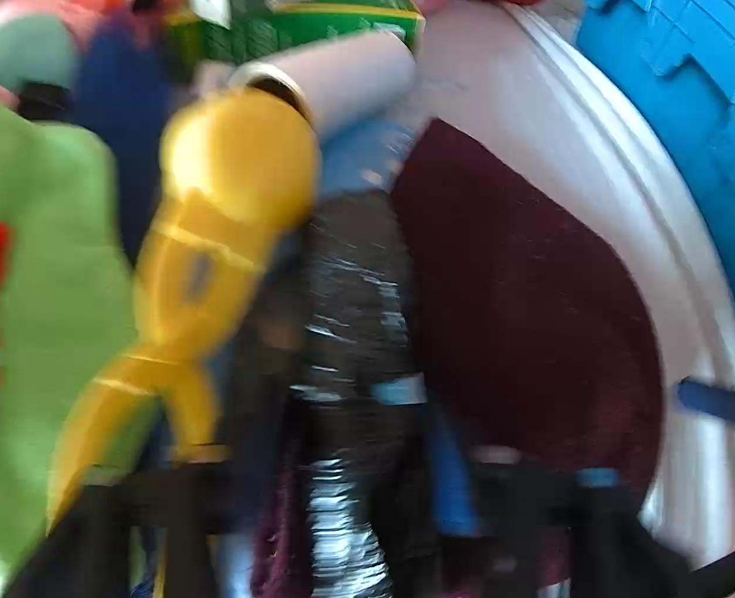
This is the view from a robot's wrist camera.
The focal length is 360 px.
From where the picture was taken, point x=609, y=218 is about 19.4 cm away.
From the viewpoint of this photo, point x=247, y=0 is 12.5 cm away.
Between point x=609, y=91 and point x=500, y=404, the one that comes first in depth is point x=500, y=404.
Seen from the camera, point x=297, y=285 lies at a depth of 11.5 cm.
